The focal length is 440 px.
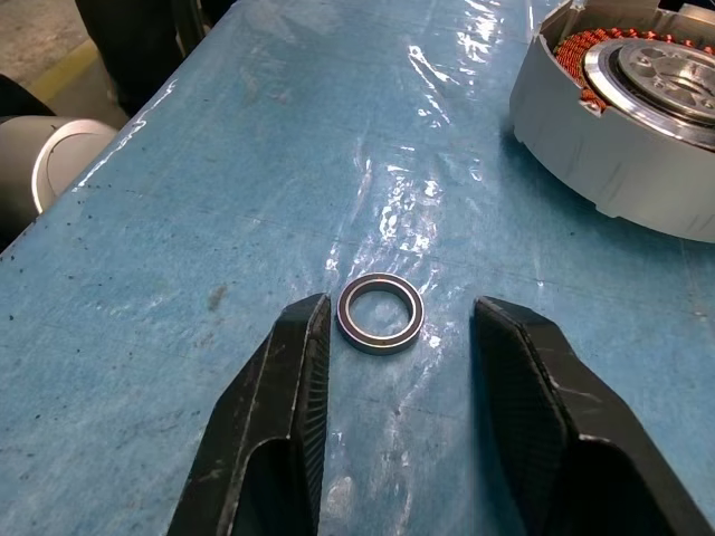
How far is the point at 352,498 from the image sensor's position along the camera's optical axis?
82mm

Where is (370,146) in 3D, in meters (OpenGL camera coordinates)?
(0.005, 0.040, -0.141)

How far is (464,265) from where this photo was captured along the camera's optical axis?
0.116 metres

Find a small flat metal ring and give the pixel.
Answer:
(381, 313)

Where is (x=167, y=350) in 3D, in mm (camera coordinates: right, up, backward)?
(-41, -17, -96)

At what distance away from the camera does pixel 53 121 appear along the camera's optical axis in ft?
0.865

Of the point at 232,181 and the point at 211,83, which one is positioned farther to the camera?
the point at 211,83

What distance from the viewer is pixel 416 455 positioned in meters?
0.087

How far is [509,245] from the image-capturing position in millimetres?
121

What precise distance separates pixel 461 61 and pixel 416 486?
160 millimetres

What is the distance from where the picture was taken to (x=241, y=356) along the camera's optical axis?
0.318ft

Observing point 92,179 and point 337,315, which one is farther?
point 92,179

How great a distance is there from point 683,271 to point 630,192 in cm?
2.8

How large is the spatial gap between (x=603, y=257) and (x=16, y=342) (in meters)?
0.147

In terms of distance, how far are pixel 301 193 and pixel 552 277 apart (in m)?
0.073

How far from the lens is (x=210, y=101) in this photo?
14.9 cm

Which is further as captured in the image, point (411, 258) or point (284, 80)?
point (284, 80)

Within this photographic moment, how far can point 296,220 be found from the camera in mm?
121
